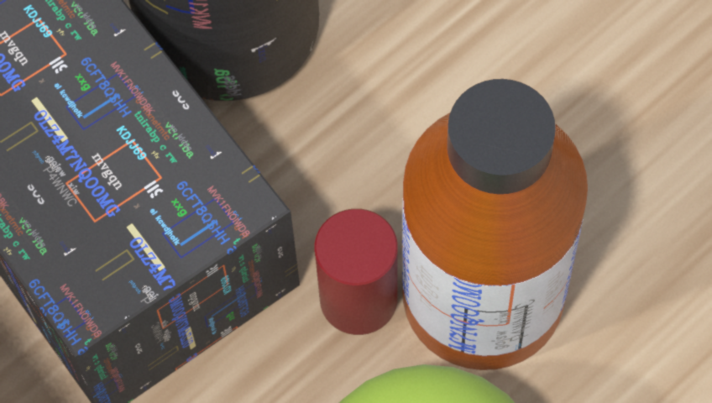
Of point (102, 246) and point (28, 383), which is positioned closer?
point (102, 246)

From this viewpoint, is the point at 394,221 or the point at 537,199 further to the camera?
the point at 394,221

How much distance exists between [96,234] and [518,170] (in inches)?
5.59

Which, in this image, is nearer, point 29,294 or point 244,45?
point 29,294

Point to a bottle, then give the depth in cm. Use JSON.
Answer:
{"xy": [490, 227], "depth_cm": 56.3}

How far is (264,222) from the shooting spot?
1.991 ft

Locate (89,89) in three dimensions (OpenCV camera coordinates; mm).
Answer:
(-85, -36, 627)

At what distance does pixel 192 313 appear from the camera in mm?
624

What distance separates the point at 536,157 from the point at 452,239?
0.137 feet

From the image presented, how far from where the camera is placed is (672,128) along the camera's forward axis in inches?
27.12

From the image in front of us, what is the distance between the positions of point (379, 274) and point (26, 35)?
0.139 m

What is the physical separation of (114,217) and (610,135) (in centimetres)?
18.5

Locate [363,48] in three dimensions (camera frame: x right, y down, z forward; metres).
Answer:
(0.003, -0.055, 0.704)

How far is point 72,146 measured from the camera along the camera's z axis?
0.619 meters

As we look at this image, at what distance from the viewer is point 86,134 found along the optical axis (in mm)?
620

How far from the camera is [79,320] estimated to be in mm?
595

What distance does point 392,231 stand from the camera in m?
0.624

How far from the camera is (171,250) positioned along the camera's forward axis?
0.604m
